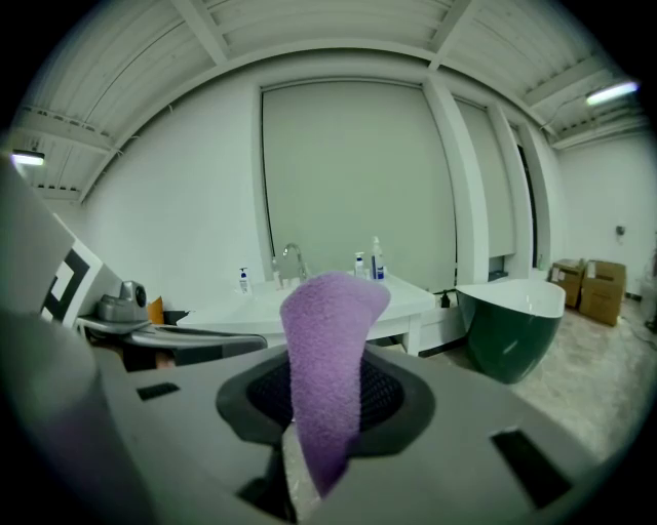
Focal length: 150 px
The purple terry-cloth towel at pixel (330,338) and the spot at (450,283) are 62.5 inches apart.
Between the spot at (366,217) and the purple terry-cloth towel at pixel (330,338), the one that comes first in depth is the purple terry-cloth towel at pixel (330,338).
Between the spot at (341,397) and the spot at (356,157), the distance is 51.2 inches.
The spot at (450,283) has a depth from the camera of 47.9 inches.
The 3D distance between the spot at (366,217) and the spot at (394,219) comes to 8.7 inches.
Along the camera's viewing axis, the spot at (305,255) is 43.5 inches out.
